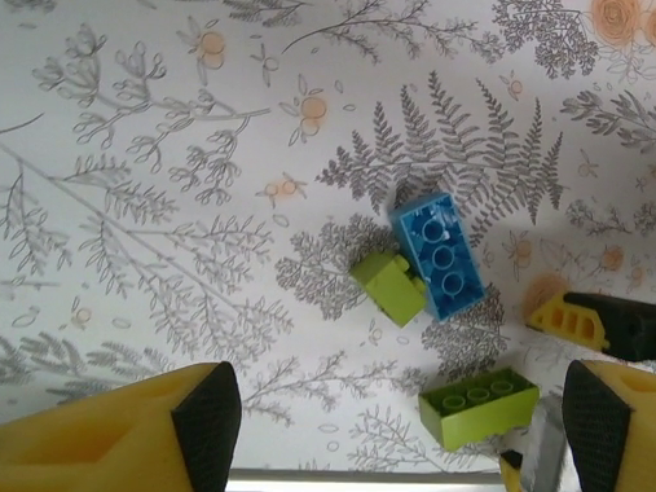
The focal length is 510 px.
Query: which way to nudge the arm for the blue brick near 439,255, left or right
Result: Right.
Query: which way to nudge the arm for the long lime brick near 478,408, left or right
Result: Right.
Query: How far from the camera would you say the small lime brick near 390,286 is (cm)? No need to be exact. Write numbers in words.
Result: Twenty-five centimetres.
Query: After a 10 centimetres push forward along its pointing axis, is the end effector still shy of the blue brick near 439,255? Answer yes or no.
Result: Yes.
